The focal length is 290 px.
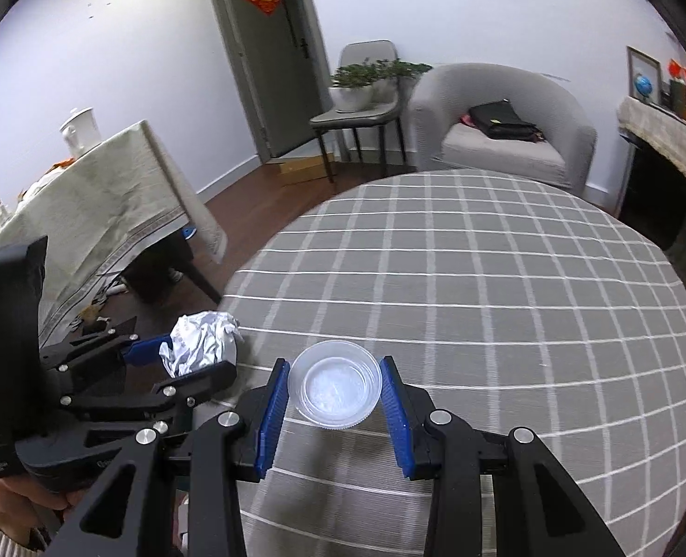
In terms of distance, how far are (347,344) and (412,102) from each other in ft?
3.297

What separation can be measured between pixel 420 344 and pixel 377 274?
2.99 inches

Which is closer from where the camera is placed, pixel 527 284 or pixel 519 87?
pixel 527 284

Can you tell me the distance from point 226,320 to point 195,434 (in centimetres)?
11.0

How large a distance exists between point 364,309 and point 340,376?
0.094 meters

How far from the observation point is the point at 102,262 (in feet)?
1.525

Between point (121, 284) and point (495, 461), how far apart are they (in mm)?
1820

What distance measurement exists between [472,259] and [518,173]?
2.869 feet

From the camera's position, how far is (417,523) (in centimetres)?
9.8

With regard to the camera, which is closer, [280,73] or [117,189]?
[117,189]

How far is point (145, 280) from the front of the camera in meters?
1.090

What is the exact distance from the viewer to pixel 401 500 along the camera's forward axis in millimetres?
109

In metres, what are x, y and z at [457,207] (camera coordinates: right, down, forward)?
(0.127, -0.079, 0.292)

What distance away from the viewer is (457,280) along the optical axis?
21.4 cm

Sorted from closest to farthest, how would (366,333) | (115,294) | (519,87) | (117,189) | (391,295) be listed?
(366,333), (391,295), (117,189), (519,87), (115,294)

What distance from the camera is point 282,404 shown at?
0.102m

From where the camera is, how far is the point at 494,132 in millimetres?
907

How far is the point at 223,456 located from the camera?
0.060 metres

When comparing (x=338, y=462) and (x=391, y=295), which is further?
(x=391, y=295)

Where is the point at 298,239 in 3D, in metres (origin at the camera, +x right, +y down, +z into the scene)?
(-0.046, -0.040, 0.293)

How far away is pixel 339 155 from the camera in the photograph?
1.879 metres

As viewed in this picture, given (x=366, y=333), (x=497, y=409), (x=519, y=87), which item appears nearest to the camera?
(x=497, y=409)

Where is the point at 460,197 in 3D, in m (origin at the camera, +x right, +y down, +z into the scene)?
(0.138, -0.096, 0.306)
